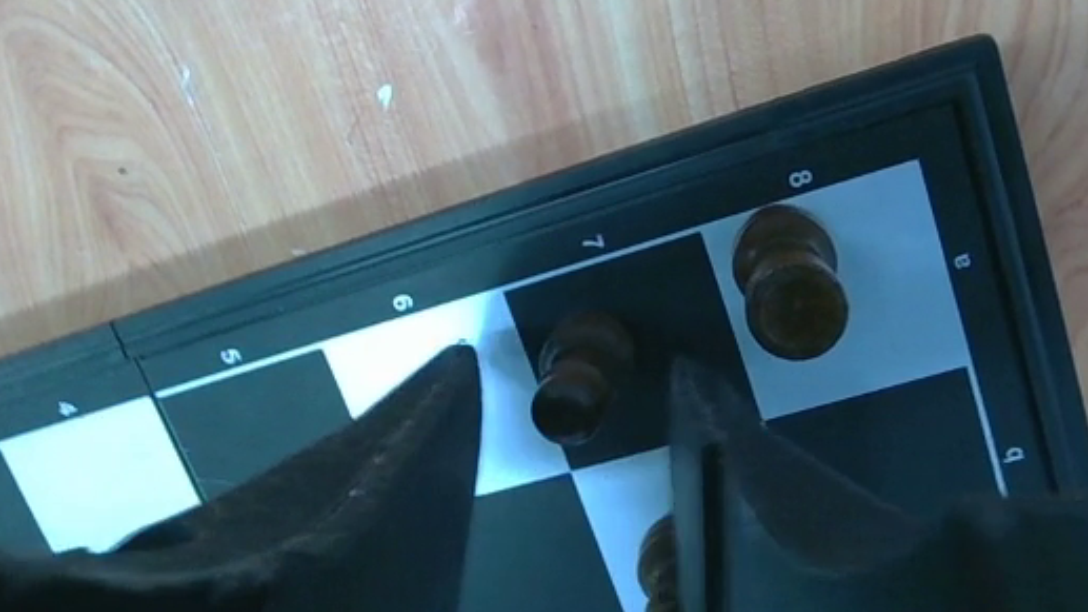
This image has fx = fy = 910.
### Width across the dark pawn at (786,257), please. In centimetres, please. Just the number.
1.2

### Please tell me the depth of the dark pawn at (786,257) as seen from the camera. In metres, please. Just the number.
0.124

